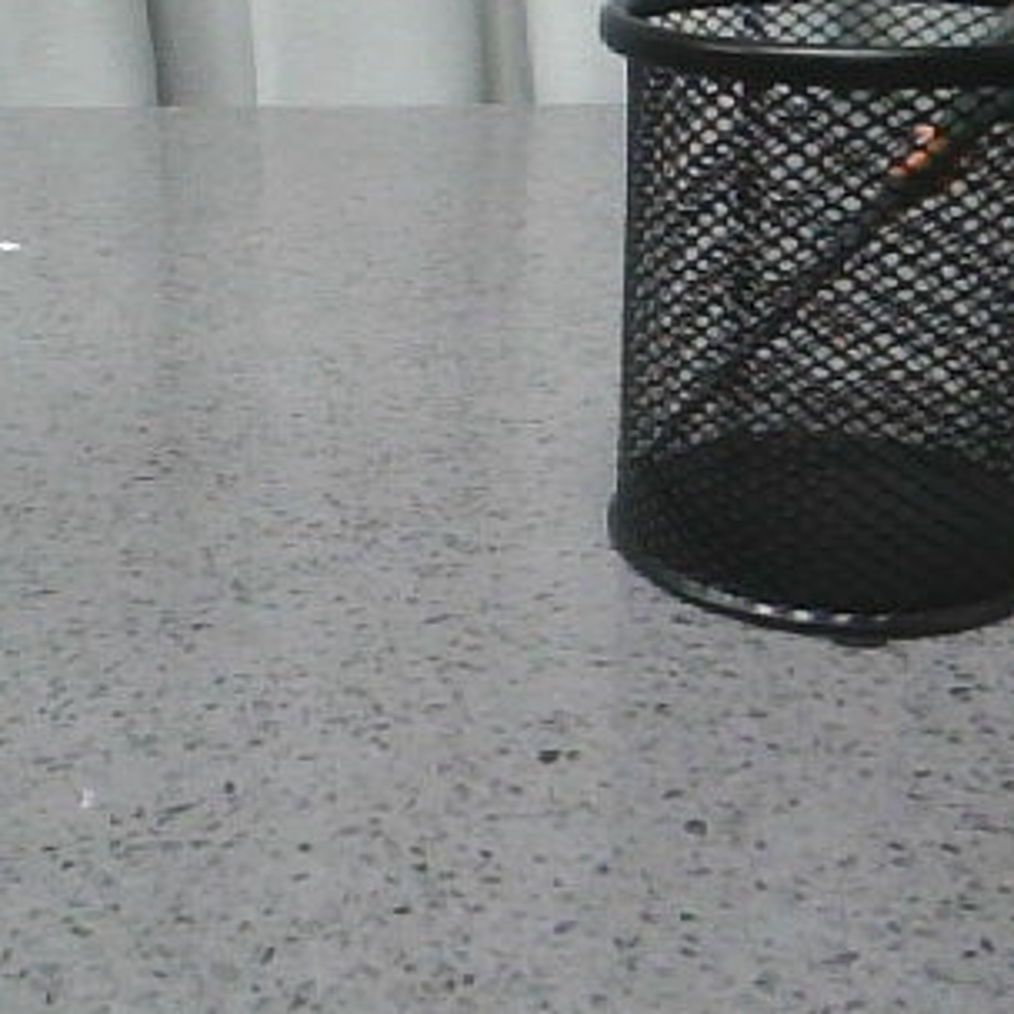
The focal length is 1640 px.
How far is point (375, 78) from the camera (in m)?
0.671
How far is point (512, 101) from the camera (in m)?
0.725
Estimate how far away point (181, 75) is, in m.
0.713
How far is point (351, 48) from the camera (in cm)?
66.5
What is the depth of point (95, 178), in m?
0.681
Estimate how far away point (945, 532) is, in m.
0.264
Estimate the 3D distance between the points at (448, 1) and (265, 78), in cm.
8.2
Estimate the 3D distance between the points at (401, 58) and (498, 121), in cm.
7.8
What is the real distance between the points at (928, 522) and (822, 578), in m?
0.019
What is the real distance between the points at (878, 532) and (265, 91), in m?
0.478
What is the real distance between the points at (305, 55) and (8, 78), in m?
0.121
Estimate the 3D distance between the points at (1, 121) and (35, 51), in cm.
3.3
